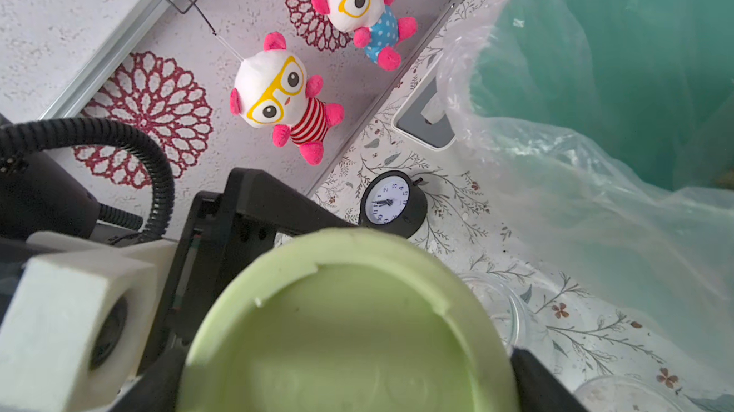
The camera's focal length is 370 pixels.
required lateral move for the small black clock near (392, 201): right
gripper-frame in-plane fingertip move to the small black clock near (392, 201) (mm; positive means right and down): [56, 188]
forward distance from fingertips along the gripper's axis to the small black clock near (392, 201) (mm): 375
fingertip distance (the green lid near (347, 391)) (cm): 1.2
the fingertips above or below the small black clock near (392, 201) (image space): below
